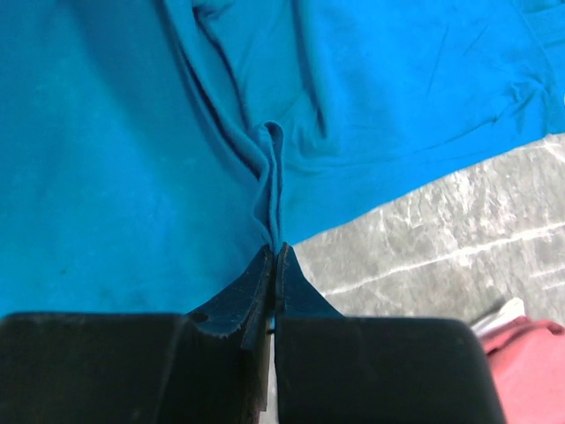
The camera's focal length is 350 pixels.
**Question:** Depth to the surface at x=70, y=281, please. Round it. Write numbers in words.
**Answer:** eighteen centimetres

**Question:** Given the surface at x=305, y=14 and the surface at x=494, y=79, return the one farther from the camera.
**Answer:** the surface at x=494, y=79

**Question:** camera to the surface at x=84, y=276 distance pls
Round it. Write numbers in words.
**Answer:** eighteen centimetres

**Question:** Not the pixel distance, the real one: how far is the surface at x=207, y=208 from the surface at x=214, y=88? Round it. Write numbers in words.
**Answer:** six centimetres

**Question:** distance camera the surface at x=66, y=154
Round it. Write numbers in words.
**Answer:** sixteen centimetres

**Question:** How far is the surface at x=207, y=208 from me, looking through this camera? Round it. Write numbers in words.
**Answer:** eighteen centimetres

